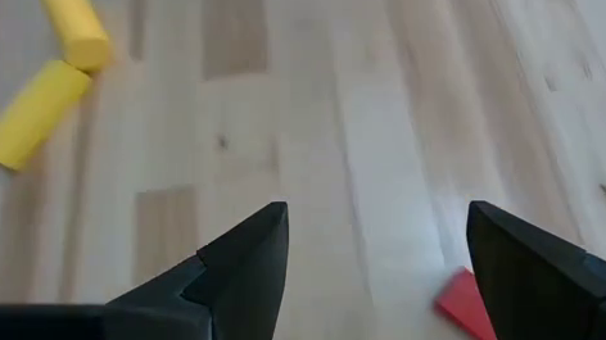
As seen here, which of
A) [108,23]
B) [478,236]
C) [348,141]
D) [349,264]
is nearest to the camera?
[478,236]

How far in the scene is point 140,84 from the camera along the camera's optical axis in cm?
29.5

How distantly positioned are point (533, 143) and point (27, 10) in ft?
1.24

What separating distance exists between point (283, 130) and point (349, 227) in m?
0.08

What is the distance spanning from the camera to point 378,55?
0.28m

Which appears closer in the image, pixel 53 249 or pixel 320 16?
pixel 53 249

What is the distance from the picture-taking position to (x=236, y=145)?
269 millimetres

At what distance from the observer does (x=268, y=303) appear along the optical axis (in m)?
0.09

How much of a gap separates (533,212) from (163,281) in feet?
0.73

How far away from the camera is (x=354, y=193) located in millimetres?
248

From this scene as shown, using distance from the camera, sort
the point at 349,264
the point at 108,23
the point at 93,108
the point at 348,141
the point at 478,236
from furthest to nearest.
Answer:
the point at 108,23 → the point at 93,108 → the point at 348,141 → the point at 349,264 → the point at 478,236

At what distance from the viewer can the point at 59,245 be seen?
262mm

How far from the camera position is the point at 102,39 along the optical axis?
28.4 cm

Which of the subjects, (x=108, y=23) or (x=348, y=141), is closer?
(x=348, y=141)

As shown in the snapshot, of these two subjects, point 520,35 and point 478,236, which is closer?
point 478,236

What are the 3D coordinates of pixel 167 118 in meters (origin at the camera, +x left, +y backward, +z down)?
(0.089, -0.282, -0.034)

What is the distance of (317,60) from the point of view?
0.928ft

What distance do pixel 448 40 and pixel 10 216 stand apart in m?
0.30

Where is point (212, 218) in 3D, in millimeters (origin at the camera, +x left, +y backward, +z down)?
(53, -255, 29)

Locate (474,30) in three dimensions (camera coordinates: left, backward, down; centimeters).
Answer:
(-11.9, -27.6, -9.7)

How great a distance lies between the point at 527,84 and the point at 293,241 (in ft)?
0.59

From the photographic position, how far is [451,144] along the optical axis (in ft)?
0.82

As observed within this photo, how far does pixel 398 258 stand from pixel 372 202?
3.5cm
